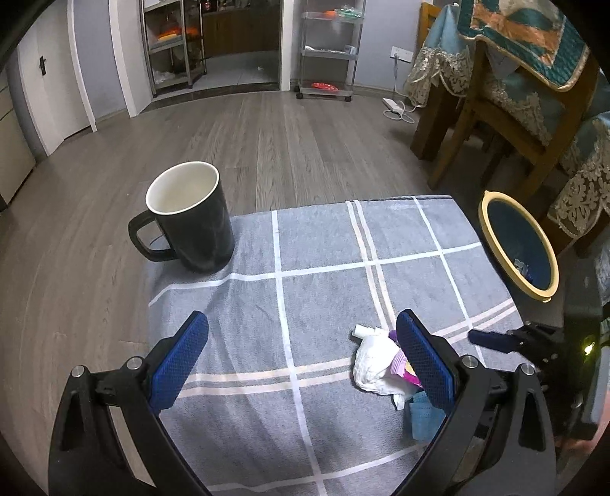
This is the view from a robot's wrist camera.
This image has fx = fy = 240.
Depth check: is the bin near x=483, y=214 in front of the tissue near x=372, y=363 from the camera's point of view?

no

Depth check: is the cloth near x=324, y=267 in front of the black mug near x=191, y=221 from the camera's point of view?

no

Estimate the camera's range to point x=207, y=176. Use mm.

228 millimetres

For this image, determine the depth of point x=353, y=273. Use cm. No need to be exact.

29 centimetres

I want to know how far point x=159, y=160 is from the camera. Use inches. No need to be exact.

32 inches

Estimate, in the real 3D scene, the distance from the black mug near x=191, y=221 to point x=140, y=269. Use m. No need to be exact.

0.47 metres

